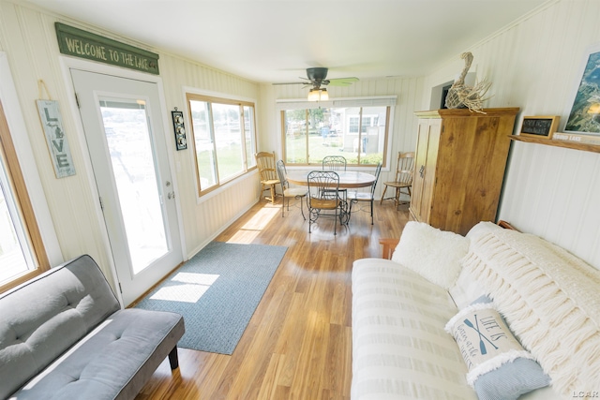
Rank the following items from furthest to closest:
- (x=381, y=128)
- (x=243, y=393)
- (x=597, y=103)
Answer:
1. (x=381, y=128)
2. (x=243, y=393)
3. (x=597, y=103)

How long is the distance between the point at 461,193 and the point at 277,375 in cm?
205

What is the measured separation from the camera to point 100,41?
6.75 ft

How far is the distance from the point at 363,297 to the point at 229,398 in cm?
108

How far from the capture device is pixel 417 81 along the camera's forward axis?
16.0 feet

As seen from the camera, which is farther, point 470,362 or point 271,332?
point 271,332

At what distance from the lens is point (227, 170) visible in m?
4.43

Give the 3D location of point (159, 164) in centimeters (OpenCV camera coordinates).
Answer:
(-148, -38, 276)

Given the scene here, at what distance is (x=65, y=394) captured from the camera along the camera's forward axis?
1227mm

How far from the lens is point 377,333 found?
4.96 ft

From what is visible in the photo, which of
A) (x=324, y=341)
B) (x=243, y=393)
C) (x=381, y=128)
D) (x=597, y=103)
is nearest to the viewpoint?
(x=597, y=103)

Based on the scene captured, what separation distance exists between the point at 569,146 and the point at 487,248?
710mm

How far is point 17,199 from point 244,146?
359cm

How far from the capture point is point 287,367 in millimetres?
1850

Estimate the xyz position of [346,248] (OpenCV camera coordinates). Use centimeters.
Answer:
(63, 67, 356)

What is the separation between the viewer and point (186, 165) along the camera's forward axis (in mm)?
3217

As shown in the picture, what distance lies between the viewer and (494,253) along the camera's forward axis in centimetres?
160

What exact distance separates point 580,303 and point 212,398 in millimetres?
1975

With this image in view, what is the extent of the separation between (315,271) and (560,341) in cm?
221

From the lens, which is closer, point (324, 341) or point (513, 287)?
point (513, 287)

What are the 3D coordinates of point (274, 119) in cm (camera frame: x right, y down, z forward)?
(-55, -172, 558)

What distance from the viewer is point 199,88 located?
11.2 feet

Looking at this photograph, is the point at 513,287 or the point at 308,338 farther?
the point at 308,338
